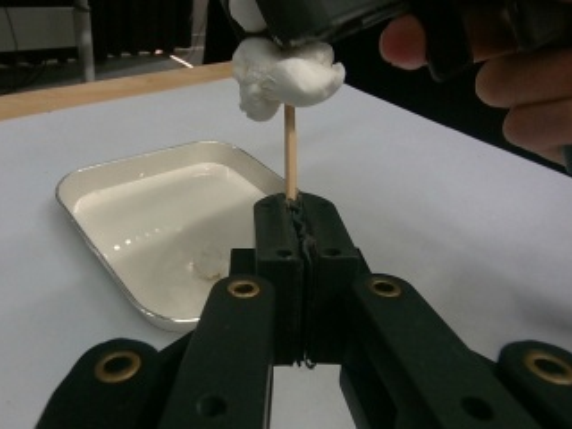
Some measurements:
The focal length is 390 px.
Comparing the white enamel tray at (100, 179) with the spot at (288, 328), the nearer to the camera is the spot at (288, 328).
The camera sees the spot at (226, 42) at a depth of 1.264 metres.
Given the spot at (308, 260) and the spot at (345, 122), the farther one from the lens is the spot at (345, 122).
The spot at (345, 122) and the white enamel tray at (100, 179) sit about 0.301 metres from each other.
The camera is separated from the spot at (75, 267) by 0.214 metres.
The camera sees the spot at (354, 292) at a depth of 0.074 metres.
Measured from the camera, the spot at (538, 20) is 0.135 metres away.
